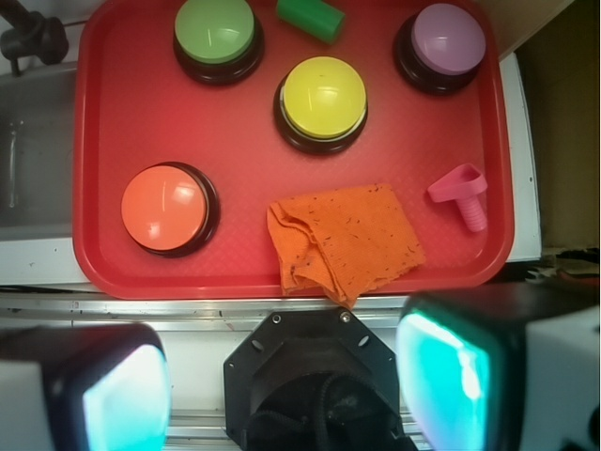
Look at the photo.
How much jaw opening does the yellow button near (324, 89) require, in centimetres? 7.0 centimetres, roughly.
